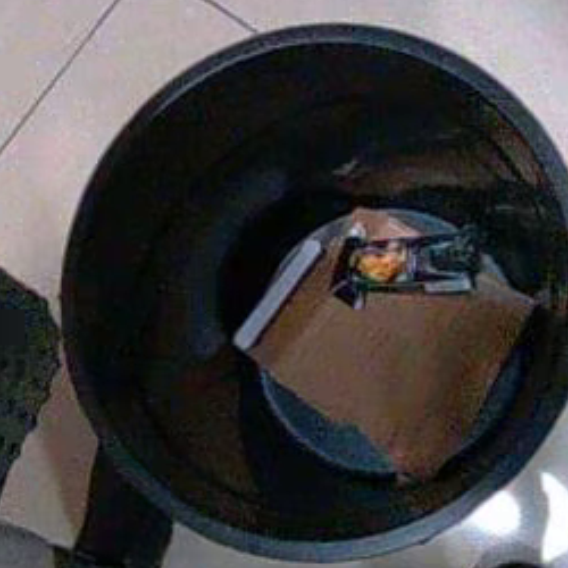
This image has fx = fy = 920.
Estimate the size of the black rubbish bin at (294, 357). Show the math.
Physical span ≈ 24.9 cm
Edge pixels: (207, 533), (447, 53)
Span in pixels = √((447 - 207)² + (533 - 53)²) = 537 px
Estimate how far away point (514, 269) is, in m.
0.56
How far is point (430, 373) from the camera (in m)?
0.59
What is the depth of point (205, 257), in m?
0.58
